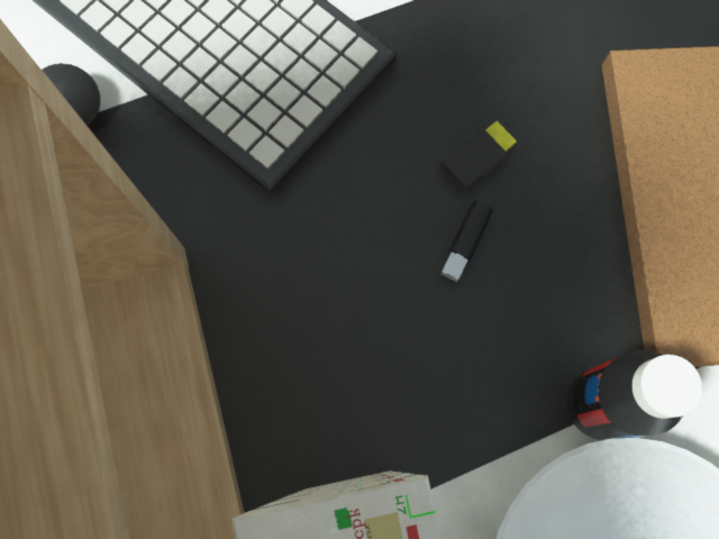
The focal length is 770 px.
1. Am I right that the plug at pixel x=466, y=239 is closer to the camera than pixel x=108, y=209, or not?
No.
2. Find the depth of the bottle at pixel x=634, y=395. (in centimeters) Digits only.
38.1
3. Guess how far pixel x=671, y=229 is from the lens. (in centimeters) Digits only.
48.4
